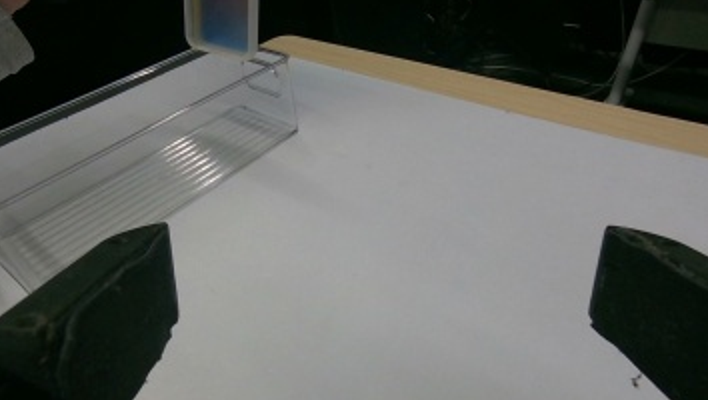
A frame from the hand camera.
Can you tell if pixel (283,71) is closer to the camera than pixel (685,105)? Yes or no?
yes

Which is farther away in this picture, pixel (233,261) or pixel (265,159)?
pixel (265,159)

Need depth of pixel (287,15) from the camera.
143 cm

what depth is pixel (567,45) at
174 cm

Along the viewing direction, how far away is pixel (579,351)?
22 cm

